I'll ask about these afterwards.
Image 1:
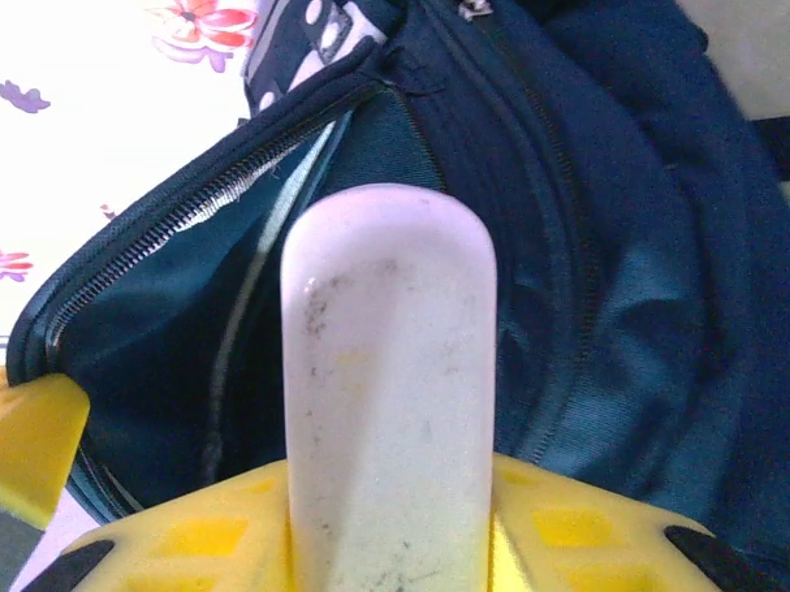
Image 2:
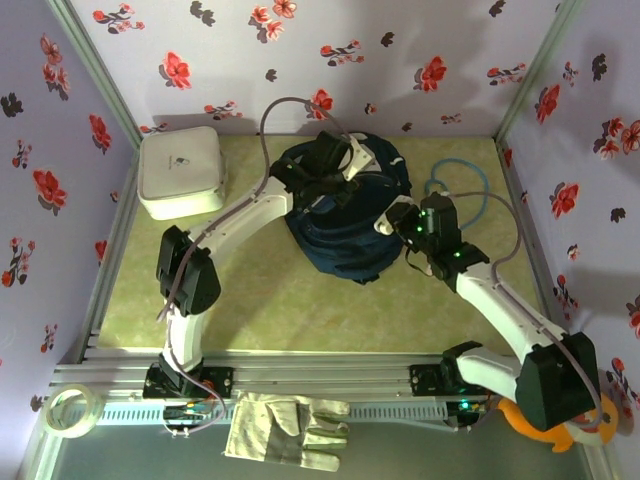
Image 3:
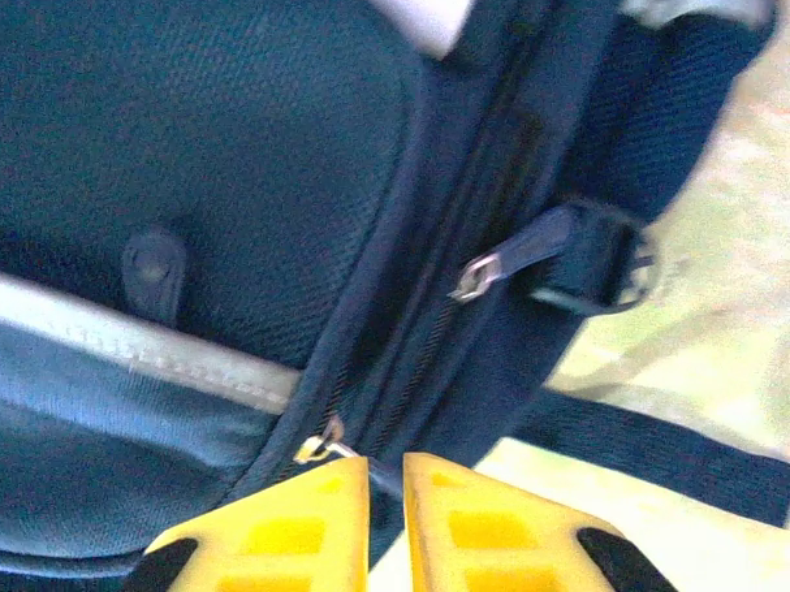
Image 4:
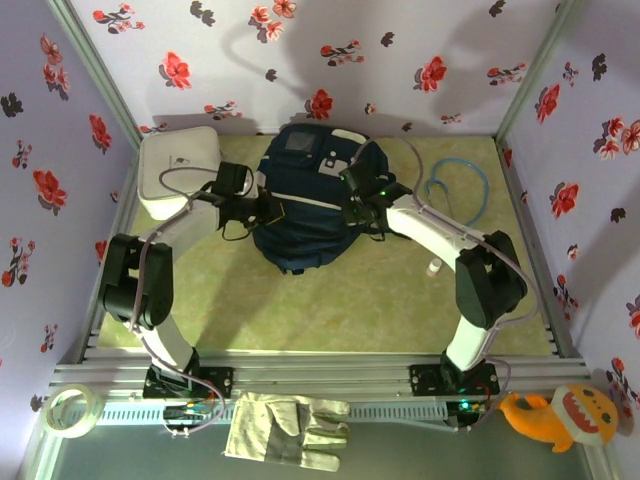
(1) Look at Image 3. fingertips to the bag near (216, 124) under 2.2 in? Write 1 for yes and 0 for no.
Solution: 0
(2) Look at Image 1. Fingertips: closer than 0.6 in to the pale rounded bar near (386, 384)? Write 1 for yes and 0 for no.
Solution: 0
